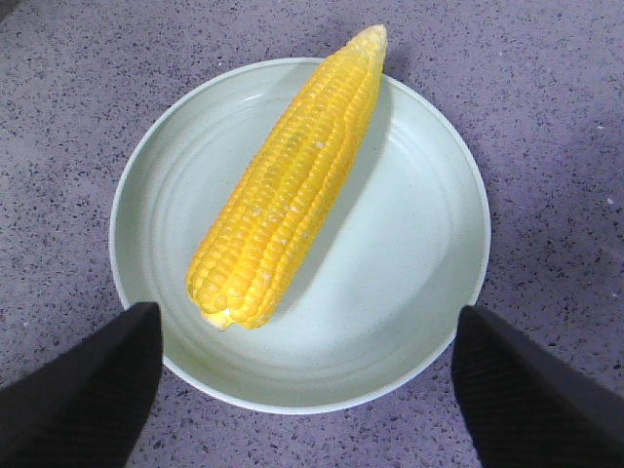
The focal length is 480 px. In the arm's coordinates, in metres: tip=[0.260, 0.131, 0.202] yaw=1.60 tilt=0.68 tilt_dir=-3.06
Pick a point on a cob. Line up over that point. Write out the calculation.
Cob: pixel (250, 255)
Going straight down, the gripper lands at: (315, 354)
Error right in the picture ≈ -0.030 m
Error up in the picture ≈ 0.041 m
Picture right, in the arm's axes = (cos(yaw), sin(yaw)) = (cos(1.60), sin(1.60)) = (-0.029, 1.000)
Picture up, in the arm's axes = (-sin(yaw), cos(yaw)) = (-1.000, -0.029)
Move = error right × picture right + error up × picture up = -0.030 × (-0.029, 1.000) + 0.041 × (-1.000, -0.029) = (-0.040, -0.031) m
Goal = tip + move = (0.260, 0.131) + (-0.040, -0.031) = (0.220, 0.100) m
Distance to move = √((-0.040)² + (-0.031)²) = 0.051 m
Already lined up (within 0.02 m)? 0.051 ≥ 0.02, so no
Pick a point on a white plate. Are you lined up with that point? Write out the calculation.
White plate: pixel (365, 317)
Going straight down, the gripper lands at: (315, 354)
Error right in the picture ≈ 0.027 m
Error up in the picture ≈ 0.019 m
Picture right, in the arm's axes = (cos(yaw), sin(yaw)) = (cos(1.60), sin(1.60)) = (-0.029, 1.000)
Picture up, in the arm's axes = (-sin(yaw), cos(yaw)) = (-1.000, -0.029)
Move = error right × picture right + error up × picture up = 0.027 × (-0.029, 1.000) + 0.019 × (-1.000, -0.029) = (-0.020, 0.026) m
Goal = tip + move = (0.260, 0.131) + (-0.020, 0.026) = (0.240, 0.157) m
Distance to move = √((-0.020)² + 0.026²) = 0.033 m
Lined up (within 0.02 m)? 0.033 ≥ 0.02, so no
